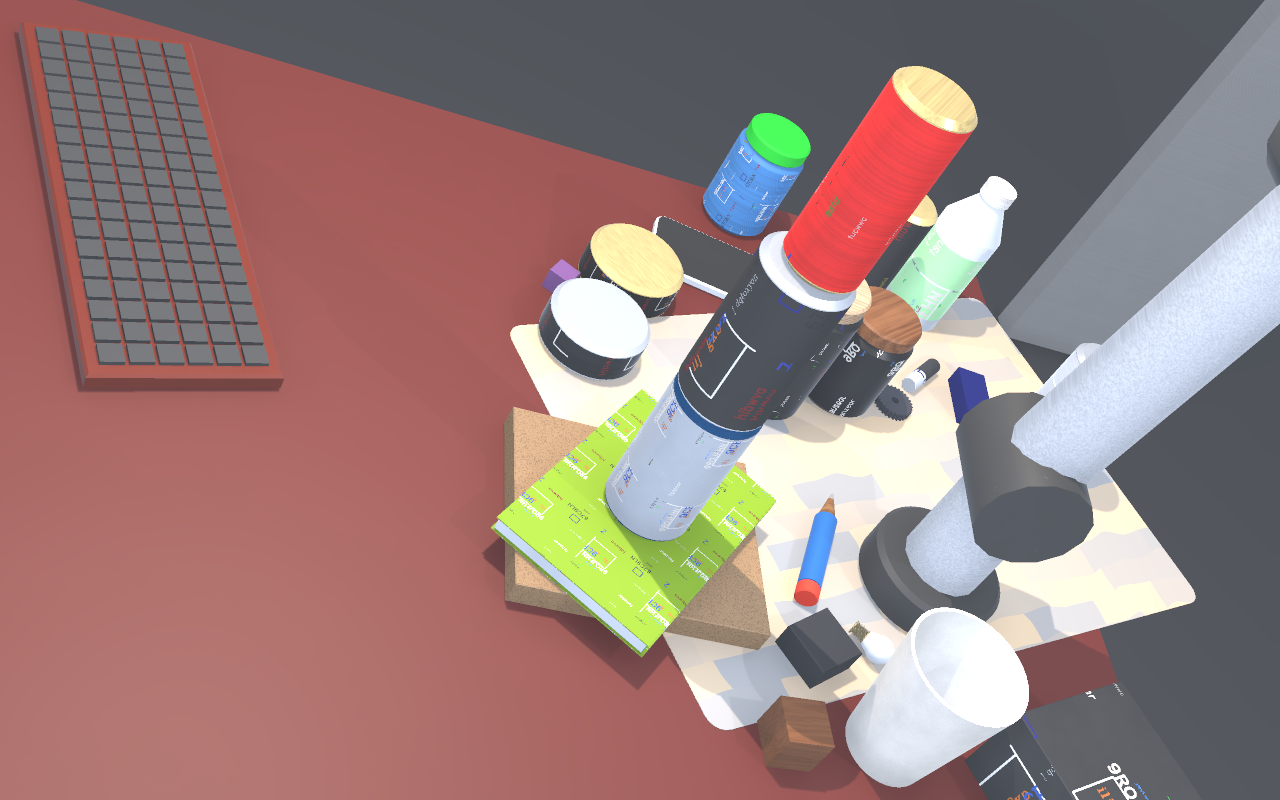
Measured from the camera, the bottle near (x=953, y=251) is 132.7 centimeters away.
Between the jar near (x=756, y=174) and the can near (x=594, y=329), the more distant from the lens is the jar.
The 3D distance between point (x=968, y=250) and the keyboard near (x=144, y=215) comes to 70.2 centimeters.
The jar near (x=756, y=174) and the can near (x=594, y=329) sit about 26.6 centimeters from each other.
The keyboard near (x=144, y=215) has a depth from the camera of 104.7 centimeters.
The camera sees point (x=907, y=742) at a depth of 97.1 centimeters.
Of point (x=1018, y=788) and point (x=1019, y=343), the one sitting further away is point (x=1019, y=343).
